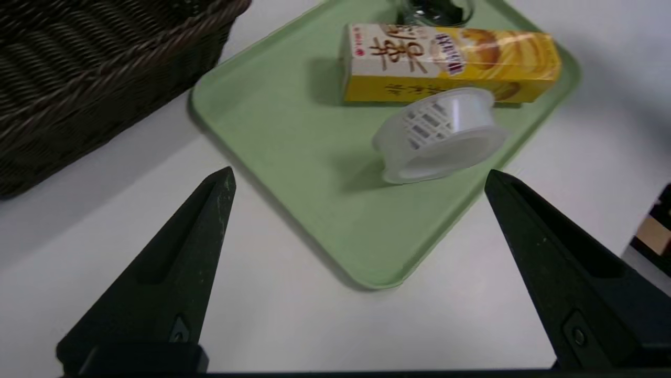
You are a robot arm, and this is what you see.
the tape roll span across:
86 mm.
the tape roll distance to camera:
242 mm.
